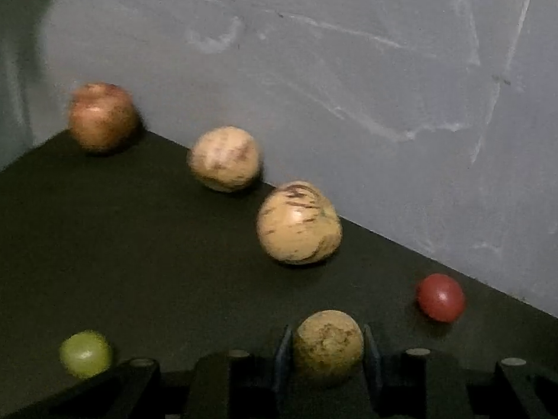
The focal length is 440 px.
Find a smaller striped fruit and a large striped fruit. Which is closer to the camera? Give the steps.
Smaller striped fruit: at (223, 158), depth ≈ 30.3 cm
Large striped fruit: at (299, 222), depth ≈ 26.4 cm
Comparison: 26.4 < 30.3
Answer: large striped fruit
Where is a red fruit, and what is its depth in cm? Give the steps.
Pixel: (439, 297)
Endpoints: (415, 298), (465, 298)
Apparent size = 465 - 415 = 50 px
True size ≈ 3.2 cm
Depth = focal length · true size / apparent size = 440 · 3.2 / 50 = 28.2 cm
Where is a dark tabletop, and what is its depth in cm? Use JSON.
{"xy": [27, 268], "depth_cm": 25.5}
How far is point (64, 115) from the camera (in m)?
0.46
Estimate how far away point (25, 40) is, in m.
0.41
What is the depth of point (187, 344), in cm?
24.0
